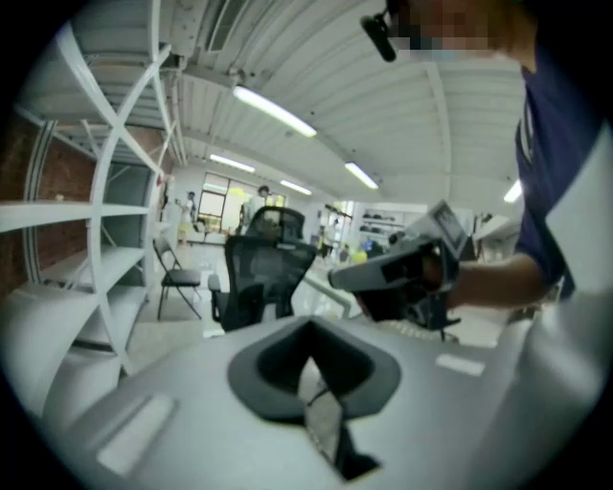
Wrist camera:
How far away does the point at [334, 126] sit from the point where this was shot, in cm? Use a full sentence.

The depth of the point at [334, 126] is 195.6 centimetres.

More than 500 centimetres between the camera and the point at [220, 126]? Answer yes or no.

No

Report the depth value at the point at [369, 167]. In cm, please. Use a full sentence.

Relative to the camera, the point at [369, 167] sits at a depth of 293.4 centimetres.

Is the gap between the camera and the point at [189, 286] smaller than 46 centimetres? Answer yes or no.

No

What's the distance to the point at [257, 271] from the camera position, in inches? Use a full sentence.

From the viewpoint of this photo, the point at [257, 271] is 27.5 inches away.

